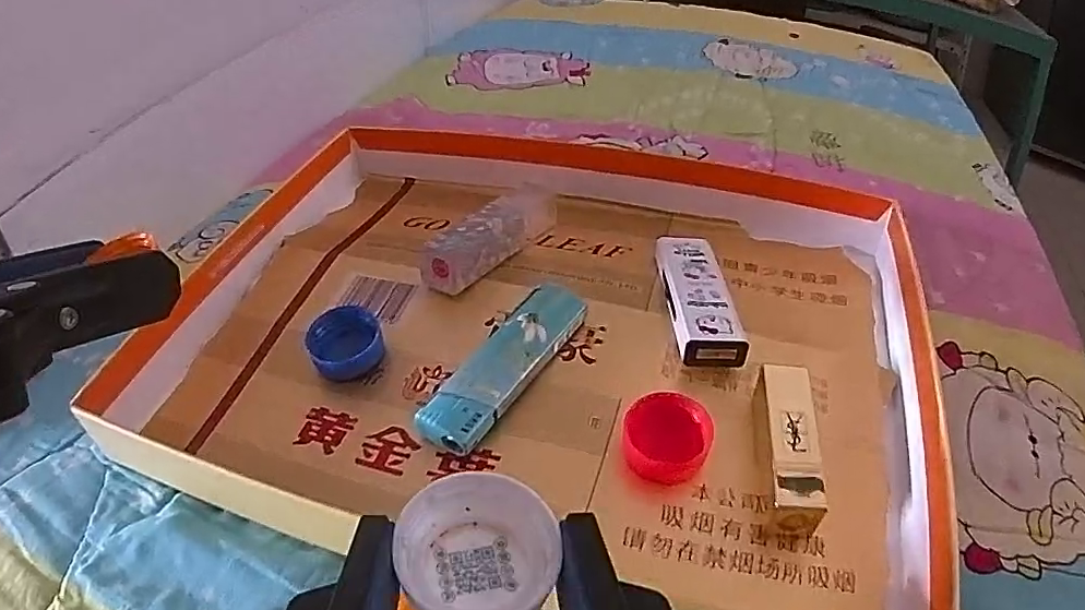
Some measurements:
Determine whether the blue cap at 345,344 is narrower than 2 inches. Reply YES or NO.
YES

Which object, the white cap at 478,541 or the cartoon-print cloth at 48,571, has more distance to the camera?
The cartoon-print cloth is the more distant one.

